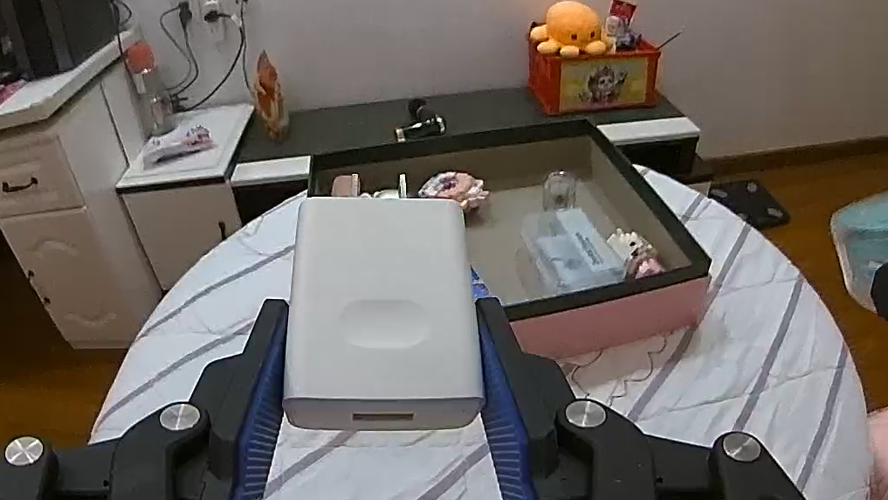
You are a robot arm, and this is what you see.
Question: What's the minimum gripper opening that fits around the white charger?
Answer: about 38 mm

Question: Estimate the camera's range to the white charger.
Answer: about 104 mm

